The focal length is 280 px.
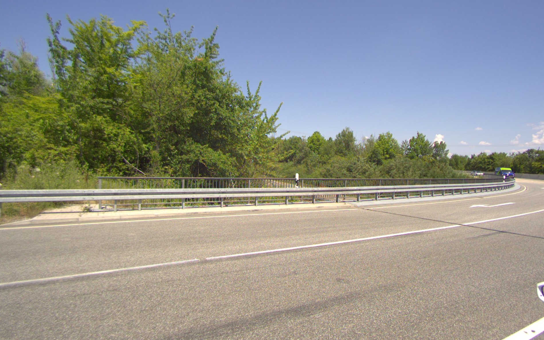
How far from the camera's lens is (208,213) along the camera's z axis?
902cm

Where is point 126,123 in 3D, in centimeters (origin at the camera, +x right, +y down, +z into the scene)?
(-790, -243, 1555)

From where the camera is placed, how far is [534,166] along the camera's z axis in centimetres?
7888

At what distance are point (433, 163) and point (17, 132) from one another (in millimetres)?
71869

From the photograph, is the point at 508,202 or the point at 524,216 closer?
the point at 524,216

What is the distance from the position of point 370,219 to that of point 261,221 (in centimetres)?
340

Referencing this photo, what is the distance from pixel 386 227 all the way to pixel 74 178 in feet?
31.3

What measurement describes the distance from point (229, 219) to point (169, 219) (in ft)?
5.55

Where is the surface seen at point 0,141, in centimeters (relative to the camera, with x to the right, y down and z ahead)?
(-1321, -135, 1397)

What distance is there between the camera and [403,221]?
8513 millimetres

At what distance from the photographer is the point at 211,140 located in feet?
55.1

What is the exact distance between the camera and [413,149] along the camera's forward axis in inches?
3078

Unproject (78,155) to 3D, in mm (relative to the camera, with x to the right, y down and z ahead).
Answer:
(-8756, -628, 12922)

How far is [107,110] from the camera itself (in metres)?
14.2

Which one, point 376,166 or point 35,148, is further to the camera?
point 376,166

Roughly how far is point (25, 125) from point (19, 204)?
6.90 meters

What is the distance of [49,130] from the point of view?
13356 mm

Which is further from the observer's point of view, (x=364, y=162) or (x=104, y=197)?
(x=364, y=162)

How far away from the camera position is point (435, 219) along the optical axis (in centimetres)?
899

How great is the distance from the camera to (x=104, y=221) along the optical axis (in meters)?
7.47

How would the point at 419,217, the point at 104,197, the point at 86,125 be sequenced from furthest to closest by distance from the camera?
the point at 86,125 → the point at 419,217 → the point at 104,197

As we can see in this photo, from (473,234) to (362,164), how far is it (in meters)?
72.6

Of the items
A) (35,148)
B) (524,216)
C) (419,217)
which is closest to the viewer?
(419,217)
